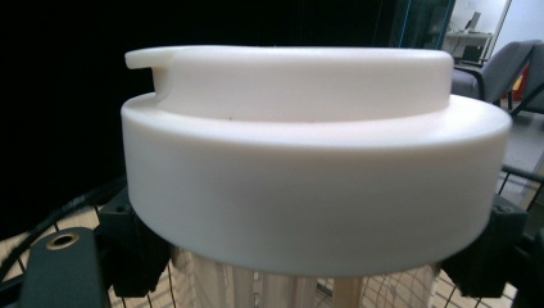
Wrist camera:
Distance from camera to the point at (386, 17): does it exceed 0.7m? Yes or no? yes
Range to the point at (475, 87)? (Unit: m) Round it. About 2.5m from the camera.
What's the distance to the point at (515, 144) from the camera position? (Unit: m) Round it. Approximately 2.1m.
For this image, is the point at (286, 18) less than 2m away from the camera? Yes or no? yes
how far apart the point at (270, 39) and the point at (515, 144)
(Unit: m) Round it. 2.1m or so.
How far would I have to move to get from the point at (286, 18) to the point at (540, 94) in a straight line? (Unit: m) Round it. About 2.6m.
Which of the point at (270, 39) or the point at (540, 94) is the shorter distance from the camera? The point at (270, 39) is closest.
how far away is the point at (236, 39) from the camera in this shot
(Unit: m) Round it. Approximately 1.1m.
